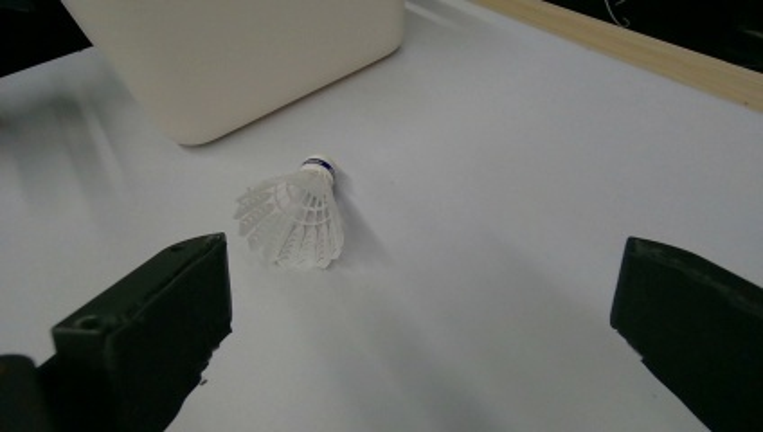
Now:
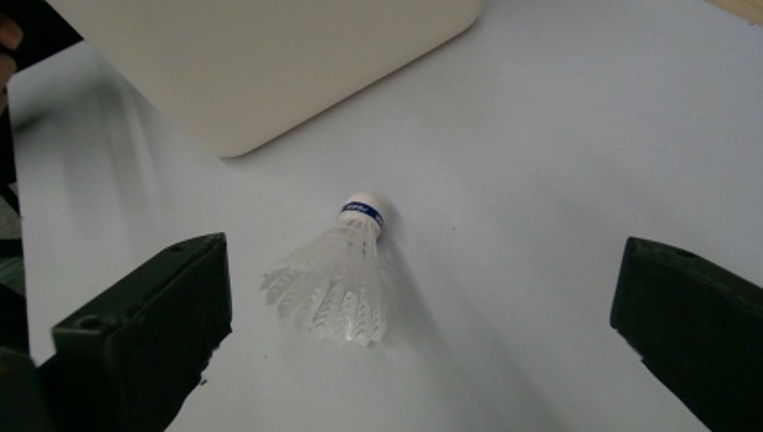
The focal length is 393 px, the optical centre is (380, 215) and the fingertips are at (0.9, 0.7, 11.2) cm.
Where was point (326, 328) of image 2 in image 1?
[290, 261]
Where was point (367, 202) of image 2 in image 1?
[322, 158]
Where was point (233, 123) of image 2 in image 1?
[202, 108]
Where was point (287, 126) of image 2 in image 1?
[248, 118]
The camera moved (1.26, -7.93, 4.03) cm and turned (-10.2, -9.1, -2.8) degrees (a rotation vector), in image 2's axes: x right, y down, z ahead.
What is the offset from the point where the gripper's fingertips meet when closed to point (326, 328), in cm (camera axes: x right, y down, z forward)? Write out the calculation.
Same point in image 1: (290, 261)
Lens distortion: small
Without the rotation = (290, 261) rotated by (10.2, 9.1, 2.8) degrees = (354, 188)
Parallax in y = 188 - 328 = -140 px
Pixels from centre = 188 - 215 = -27 px
Depth = (focal length * move down - pixels from centre * move ahead) / parallax = (393 * (-7.93) - (-27) * 4.03) / (-140) = (-3116.49 - (-108.81)) / (-140) = -3007.68 / (-140) = 21.5 cm
Right of the camera = (x - centre x) * depth / focal length = (326 - 380) * 21.5 / 393 = -3.0 cm
Down from the camera = (y - centre y) * depth / focal length = (328 - 215) * 21.5 / 393 = 6.2 cm
Offset = (right, down, depth) - fingertips = (-3.0, 6.2, 21.5) - (0.9, 0.7, 11.2) = (-3.9, 5.5, 10.3) cm
Between the fingers? no
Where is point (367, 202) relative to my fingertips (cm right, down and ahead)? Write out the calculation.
Same point in image 1: (322, 158)
Lens distortion: small
Without the rotation = (322, 158) rotated by (10.2, 9.1, 2.8) degrees = (389, 83)
Parallax in y = 83 - 202 = -119 px
Pixels from centre = 83 - 215 = -132 px
Depth = (focal length * move down - pixels from centre * move ahead) / parallax = (393 * (-7.93) - (-132) * 4.03) / (-119) = (-3116.49 - (-531.96)) / (-119) = -2584.53 / (-119) = 21.7 cm
Right of the camera = (x - centre x) * depth / focal length = (367 - 380) * 21.7 / 393 = -0.7 cm
Down from the camera = (y - centre y) * depth / focal length = (202 - 215) * 21.7 / 393 = -0.7 cm
Offset = (right, down, depth) - fingertips = (-0.7, -0.7, 21.7) - (0.9, 0.7, 11.2) = (-1.6, -1.4, 10.5) cm
Between the fingers? no
